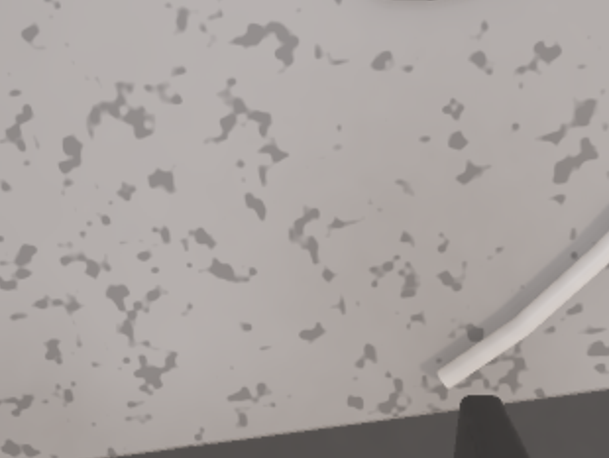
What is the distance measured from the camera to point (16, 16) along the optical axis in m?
0.227

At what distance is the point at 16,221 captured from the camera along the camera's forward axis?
0.244 metres

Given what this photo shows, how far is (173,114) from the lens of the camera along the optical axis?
23.4 cm

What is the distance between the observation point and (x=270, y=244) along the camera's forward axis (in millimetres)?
245

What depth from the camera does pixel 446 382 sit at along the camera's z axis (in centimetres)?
25.1

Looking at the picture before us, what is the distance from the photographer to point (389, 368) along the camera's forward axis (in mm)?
256

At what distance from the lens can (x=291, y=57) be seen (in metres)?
0.229
